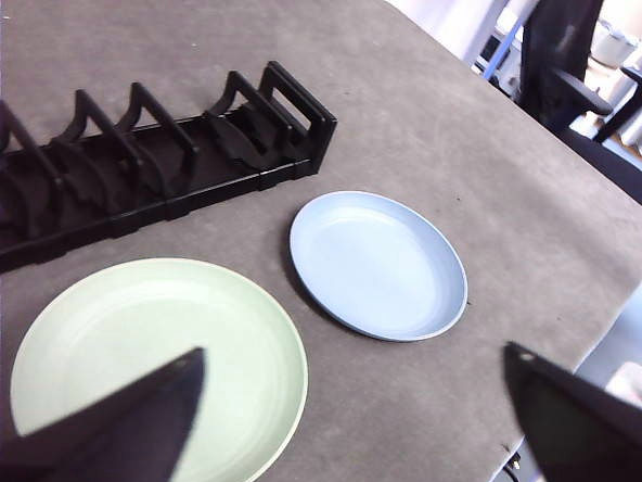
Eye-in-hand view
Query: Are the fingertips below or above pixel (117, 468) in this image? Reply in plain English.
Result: In the image, the fingertips are above pixel (117, 468).
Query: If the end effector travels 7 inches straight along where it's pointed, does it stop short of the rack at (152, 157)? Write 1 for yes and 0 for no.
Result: 1
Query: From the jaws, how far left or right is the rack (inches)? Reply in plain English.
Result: Best guess: 7.9 inches left.
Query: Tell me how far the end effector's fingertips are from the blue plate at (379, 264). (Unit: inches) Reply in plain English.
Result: About 16.1 inches.
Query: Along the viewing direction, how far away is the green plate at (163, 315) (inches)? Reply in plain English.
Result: Estimated at 16.0 inches.
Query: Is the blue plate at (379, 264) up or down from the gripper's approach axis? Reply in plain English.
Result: Move the gripper down.
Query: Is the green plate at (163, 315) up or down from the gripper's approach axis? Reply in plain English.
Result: Move down.
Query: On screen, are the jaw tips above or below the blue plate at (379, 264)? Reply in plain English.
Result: The jaw tips appear below the blue plate at (379, 264) in the picture.
